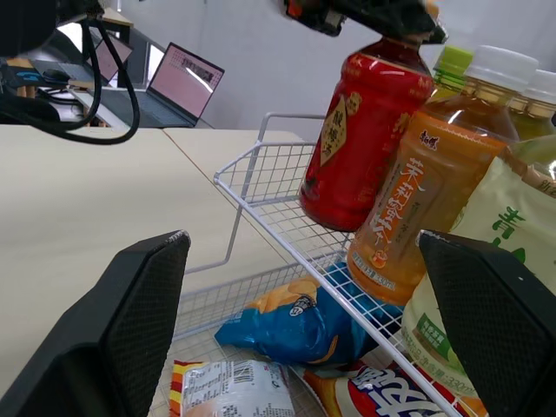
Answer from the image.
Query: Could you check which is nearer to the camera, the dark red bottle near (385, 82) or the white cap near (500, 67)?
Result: the white cap
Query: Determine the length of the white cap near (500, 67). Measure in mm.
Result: 29 millimeters
